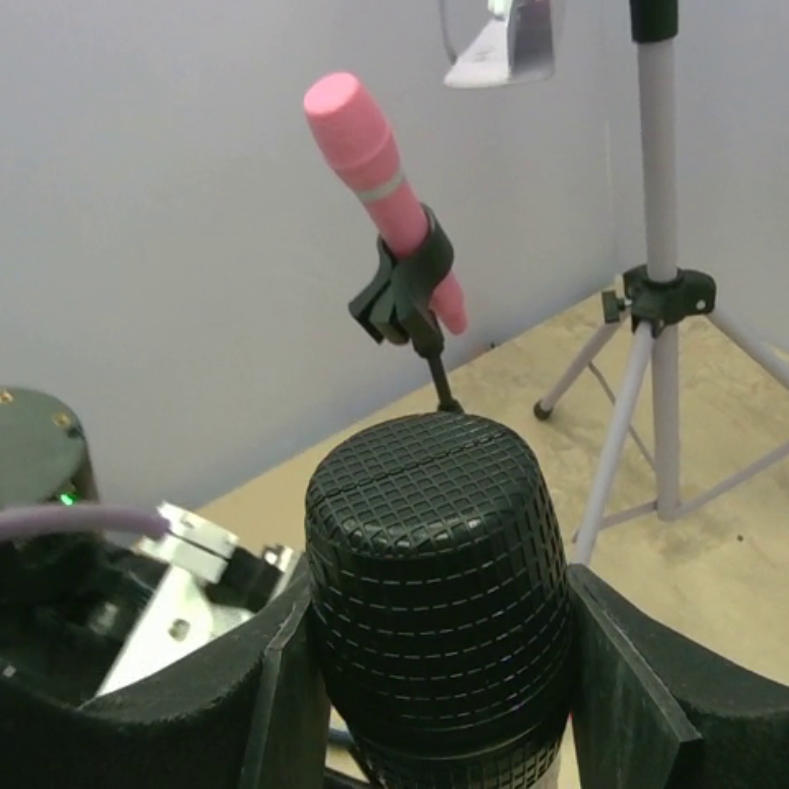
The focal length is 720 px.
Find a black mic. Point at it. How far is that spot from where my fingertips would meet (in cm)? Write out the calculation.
Where the fingertips would meet: pixel (450, 579), depth: about 14.6 cm
Black mic: pixel (436, 546), depth: about 10.1 cm
Forward = object depth - fingertip depth = 10.1 - 14.6 = -4.5 cm
Right of the fingertips: about -0.1 cm
Down from the fingertips: about -1.6 cm
Straight-line distance = sqrt(forward^2 + right^2 + down^2) = sqrt((-4.5)^2 + (-0.1)^2 + (-1.6)^2) = 4.8 cm
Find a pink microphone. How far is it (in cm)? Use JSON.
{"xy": [354, 138], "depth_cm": 41.4}
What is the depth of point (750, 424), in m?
0.713
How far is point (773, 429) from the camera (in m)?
0.702
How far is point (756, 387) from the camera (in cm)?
75.5
